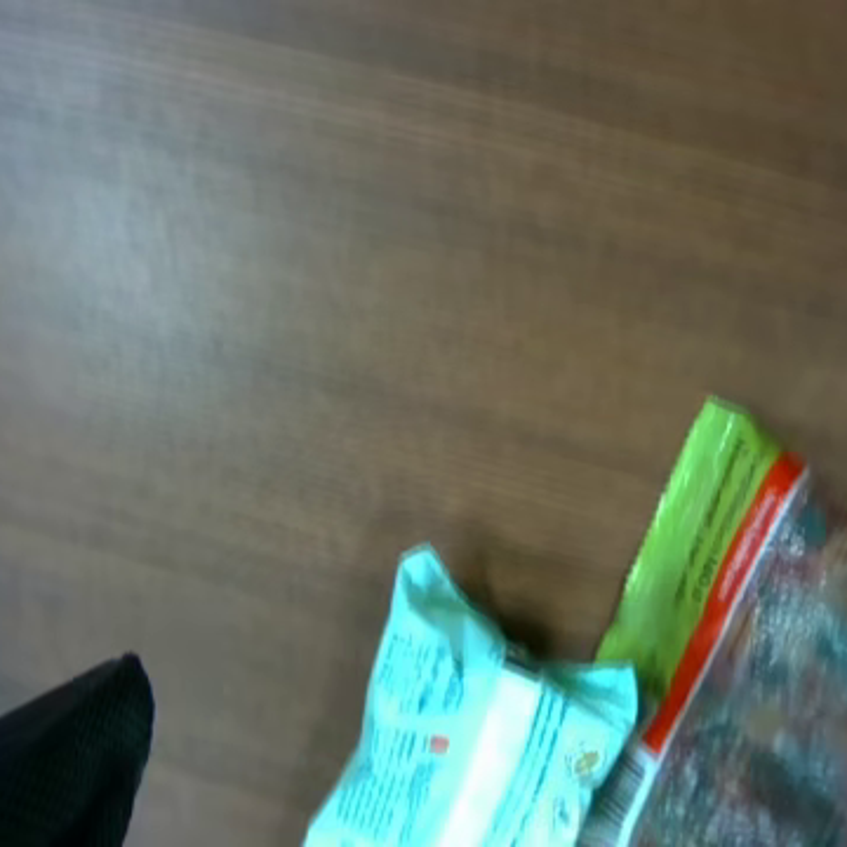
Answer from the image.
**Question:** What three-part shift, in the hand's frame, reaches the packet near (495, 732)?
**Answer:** My fingers reach the packet near (495, 732) once I move 0.6 cm to the left, 9.1 cm down and 8.1 cm forward.

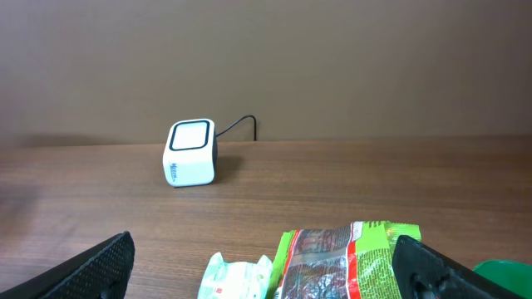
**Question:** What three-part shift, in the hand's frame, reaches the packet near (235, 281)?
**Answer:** My fingers reach the packet near (235, 281) once I move 2.8 cm to the left, 15.7 cm down and 11.4 cm forward.

